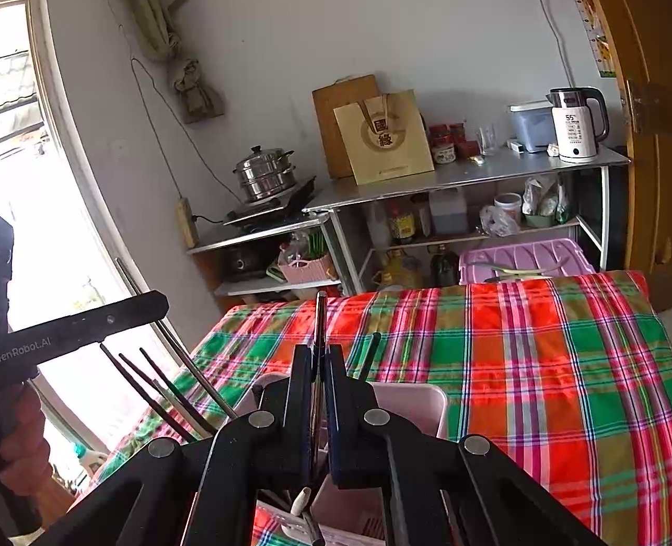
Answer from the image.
Under 400 millimetres from the camera, the pink utensil holder at column 414, row 402? yep
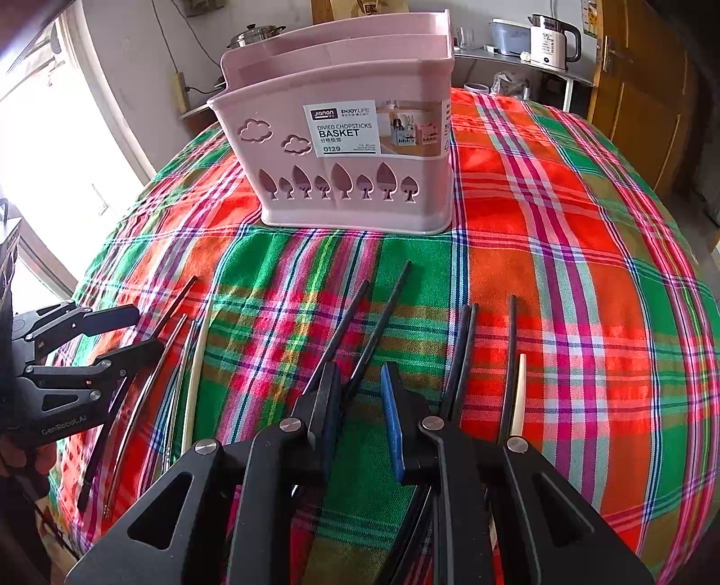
Under 200 millimetres from the camera, the pink divided chopstick basket at column 346, row 134? yep
